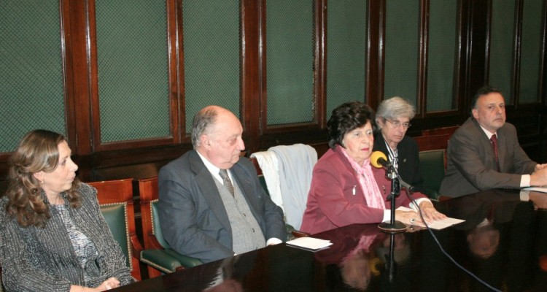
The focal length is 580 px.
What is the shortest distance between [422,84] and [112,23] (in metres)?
3.30

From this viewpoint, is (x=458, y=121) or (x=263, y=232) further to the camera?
(x=458, y=121)

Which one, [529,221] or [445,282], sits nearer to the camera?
[445,282]

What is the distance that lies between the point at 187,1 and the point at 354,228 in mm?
1990

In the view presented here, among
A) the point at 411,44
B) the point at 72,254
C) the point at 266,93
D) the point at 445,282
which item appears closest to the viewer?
the point at 445,282

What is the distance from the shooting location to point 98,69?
3451 mm

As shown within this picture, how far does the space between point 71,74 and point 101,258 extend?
1.26 metres

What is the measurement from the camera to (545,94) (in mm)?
7492

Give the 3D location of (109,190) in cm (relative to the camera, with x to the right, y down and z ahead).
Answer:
(-81, 22, 286)

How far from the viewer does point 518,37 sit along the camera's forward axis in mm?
6863

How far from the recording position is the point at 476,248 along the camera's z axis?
2418 mm

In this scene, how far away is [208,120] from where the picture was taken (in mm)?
2947

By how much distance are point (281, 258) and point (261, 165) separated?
1.23 metres

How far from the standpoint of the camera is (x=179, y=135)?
12.7ft

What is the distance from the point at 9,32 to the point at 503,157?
338 centimetres

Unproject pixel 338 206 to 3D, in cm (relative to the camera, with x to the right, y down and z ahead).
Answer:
(34, 31, 297)

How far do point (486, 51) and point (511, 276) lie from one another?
4846 mm

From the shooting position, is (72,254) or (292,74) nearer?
(72,254)

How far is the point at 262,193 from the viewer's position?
3.21 metres

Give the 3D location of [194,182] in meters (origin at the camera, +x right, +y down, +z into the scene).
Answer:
(-0.39, 0.18, 2.86)

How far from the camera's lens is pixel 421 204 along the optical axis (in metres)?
3.10

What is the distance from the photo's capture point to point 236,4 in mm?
4148

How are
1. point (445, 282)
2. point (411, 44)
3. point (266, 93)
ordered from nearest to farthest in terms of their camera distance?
point (445, 282), point (266, 93), point (411, 44)
